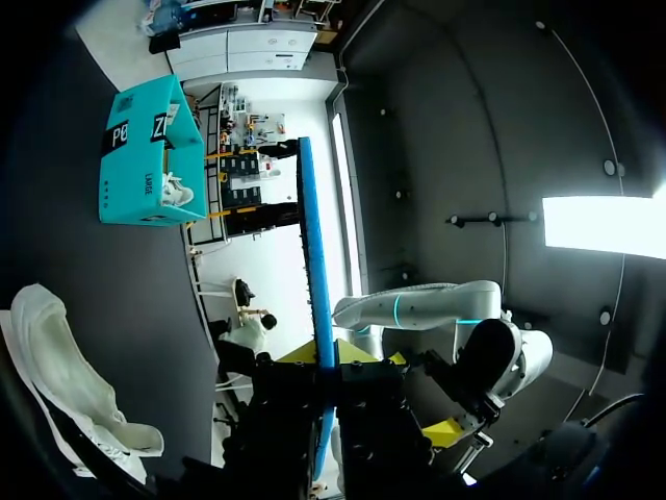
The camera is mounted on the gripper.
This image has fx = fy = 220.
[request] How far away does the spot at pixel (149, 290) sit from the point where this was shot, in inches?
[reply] 16.6in
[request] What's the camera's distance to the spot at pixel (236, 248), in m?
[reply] 2.966m
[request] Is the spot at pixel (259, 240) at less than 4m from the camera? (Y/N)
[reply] Y
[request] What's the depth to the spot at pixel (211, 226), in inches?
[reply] 111.7in
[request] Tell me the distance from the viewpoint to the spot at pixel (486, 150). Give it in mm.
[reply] 1655mm
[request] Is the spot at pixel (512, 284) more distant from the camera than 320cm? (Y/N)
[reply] N
